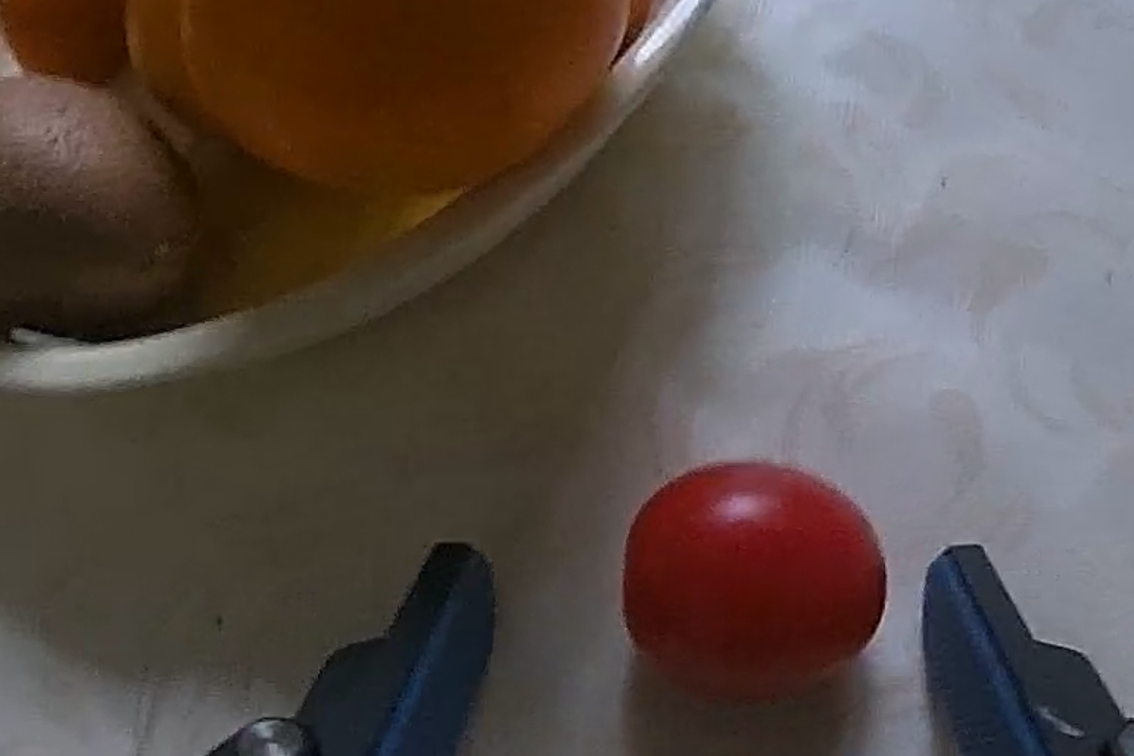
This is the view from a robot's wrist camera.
In the camera's frame, what displacement brings the pale floral cloth at (996, 214) to where the small red tomato at (753, 578) is? Give left/right, up/down and forward/back. (in inches) Positive means right and up and forward. Format: JSON Answer: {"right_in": -1.8, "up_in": -1.9, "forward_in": -1.9}
In the robot's view, is the small red tomato at (753, 578) wider than 2 inches? Format: JSON Answer: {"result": false}
